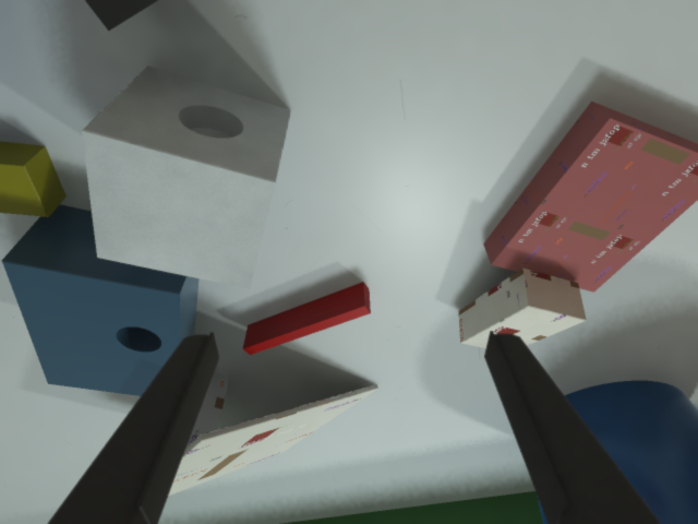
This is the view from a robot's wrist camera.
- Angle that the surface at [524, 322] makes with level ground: 17 degrees
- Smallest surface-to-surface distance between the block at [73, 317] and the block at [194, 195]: 32 millimeters
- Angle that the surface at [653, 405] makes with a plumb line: 9 degrees
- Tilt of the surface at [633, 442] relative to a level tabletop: 83 degrees
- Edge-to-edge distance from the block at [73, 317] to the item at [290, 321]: 38 millimeters
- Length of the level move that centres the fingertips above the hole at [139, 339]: 176 millimeters
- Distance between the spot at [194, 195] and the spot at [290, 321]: 152 millimeters
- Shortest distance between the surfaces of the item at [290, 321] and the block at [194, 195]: 82 millimeters
